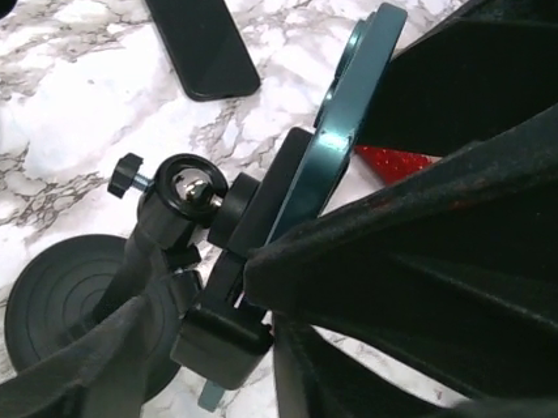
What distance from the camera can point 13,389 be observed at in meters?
0.078

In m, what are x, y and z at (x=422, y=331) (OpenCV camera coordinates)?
(0.029, 0.025, 0.105)

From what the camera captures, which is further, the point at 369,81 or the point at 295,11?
the point at 295,11

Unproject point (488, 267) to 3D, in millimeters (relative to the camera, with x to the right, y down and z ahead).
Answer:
(36, 10, 92)

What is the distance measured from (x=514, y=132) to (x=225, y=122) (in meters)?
0.355

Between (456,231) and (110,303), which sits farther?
(110,303)

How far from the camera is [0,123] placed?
13.12 inches

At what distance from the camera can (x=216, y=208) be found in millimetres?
171

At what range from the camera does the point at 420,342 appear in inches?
4.17

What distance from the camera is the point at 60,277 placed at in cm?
29.2

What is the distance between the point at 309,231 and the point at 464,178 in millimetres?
33

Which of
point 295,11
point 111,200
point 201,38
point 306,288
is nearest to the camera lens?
point 306,288

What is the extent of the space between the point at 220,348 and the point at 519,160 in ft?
0.285

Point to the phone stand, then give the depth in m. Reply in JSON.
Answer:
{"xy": [191, 186], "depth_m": 0.172}

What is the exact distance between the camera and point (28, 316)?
27.5 centimetres

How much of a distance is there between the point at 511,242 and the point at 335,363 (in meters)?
0.037

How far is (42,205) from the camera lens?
32.3 centimetres

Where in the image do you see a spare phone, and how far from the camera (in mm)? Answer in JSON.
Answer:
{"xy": [195, 22], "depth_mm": 447}

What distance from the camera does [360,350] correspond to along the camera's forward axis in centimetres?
38.9
